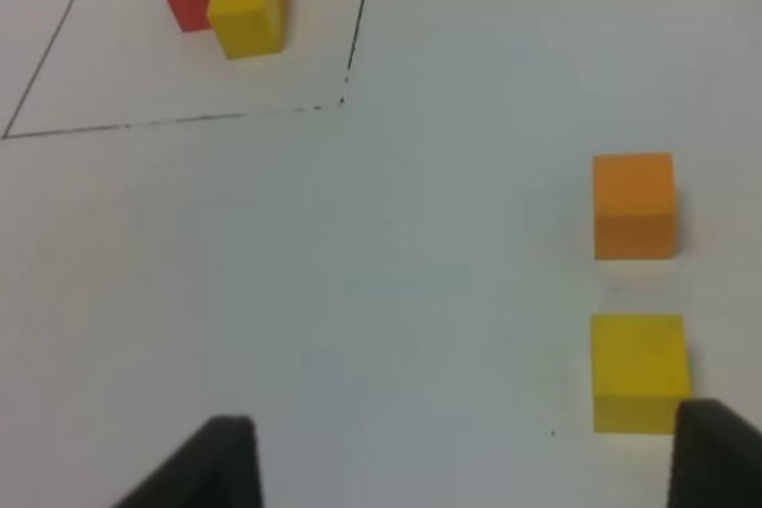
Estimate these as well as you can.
The gripper tips — how far from the yellow cube? Measure in mm. Tell me briefly.
Answer:
The gap is 249 millimetres.
